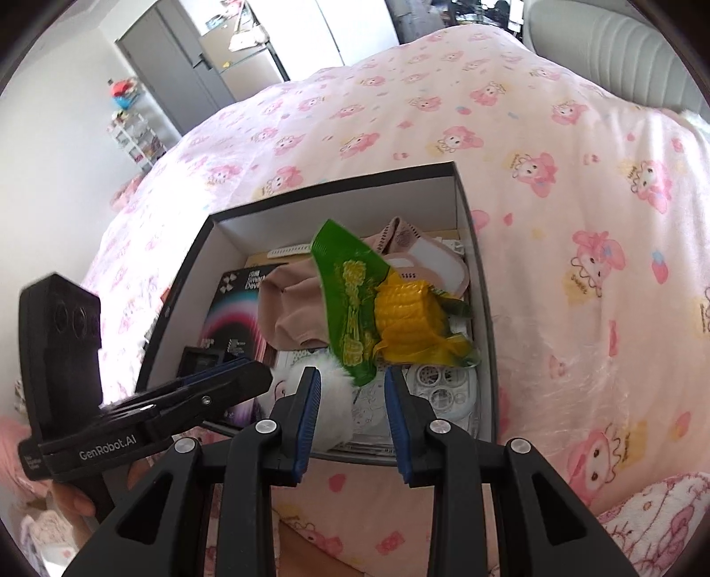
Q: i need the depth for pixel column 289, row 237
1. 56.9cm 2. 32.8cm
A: 2.
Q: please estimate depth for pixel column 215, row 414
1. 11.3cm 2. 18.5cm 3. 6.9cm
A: 1.
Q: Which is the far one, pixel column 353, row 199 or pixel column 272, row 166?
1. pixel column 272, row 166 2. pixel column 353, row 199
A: 1.
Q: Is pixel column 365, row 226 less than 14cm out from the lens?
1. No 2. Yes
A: 1.
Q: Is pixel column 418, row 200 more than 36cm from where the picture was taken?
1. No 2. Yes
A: 1.
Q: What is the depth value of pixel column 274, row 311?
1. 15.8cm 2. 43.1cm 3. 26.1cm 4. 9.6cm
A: 3.
